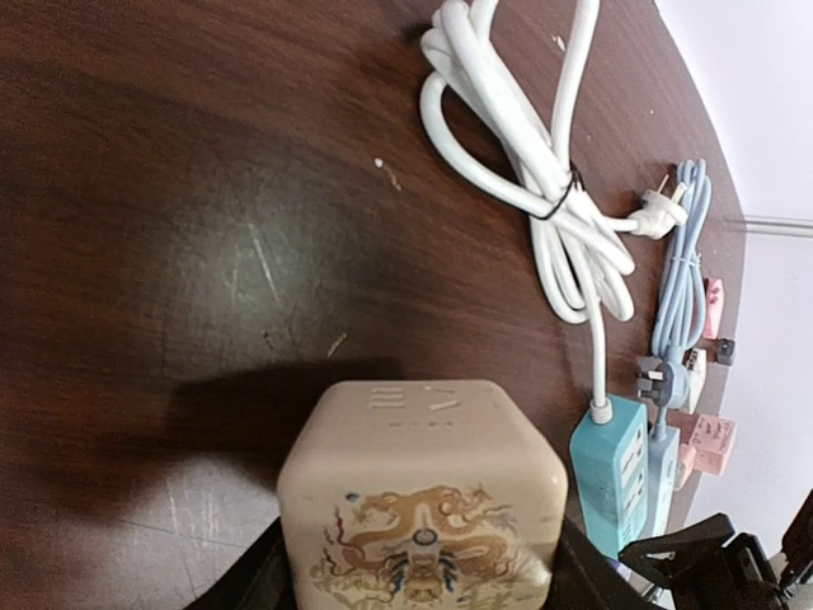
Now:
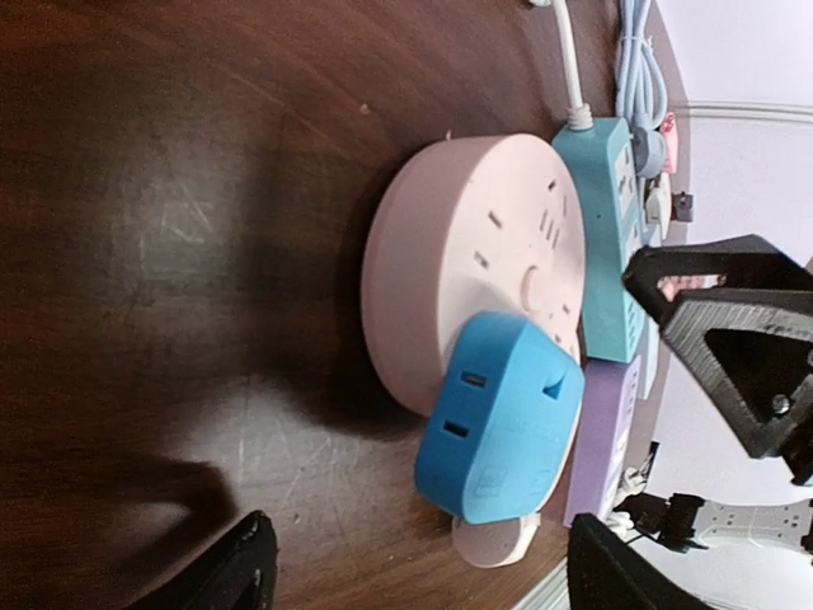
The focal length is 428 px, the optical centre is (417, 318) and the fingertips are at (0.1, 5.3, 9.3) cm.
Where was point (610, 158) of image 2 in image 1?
[616, 458]
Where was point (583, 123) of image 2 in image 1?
[602, 419]
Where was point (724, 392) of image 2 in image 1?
out of view
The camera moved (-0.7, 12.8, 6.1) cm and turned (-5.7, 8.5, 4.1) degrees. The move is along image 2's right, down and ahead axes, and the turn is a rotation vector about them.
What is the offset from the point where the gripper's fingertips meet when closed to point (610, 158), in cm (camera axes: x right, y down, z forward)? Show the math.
Same point in image 1: (616, 458)
Lens distortion: too large to triangulate
Depth by eye ~ 18.2 cm
Right of the camera ~ 9.3 cm
Down from the camera ~ -7.7 cm
From the fingertips = (right, down, depth) - fingertips = (9.3, -7.7, 18.2) - (0.1, 5.3, 9.3) = (9.2, -13.0, 8.9) cm
If I closed now, would that point be between the fingertips? no
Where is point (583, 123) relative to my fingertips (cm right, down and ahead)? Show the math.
Same point in image 1: (602, 419)
Lens distortion: too large to triangulate
Depth by eye ~ 19.3 cm
Right of the camera ~ 8.5 cm
Down from the camera ~ -10.0 cm
From the fingertips = (right, down, depth) - fingertips = (8.5, -10.0, 19.3) - (0.1, 5.3, 9.3) = (8.4, -15.3, 10.0) cm
If I closed now, would that point be between the fingertips? no
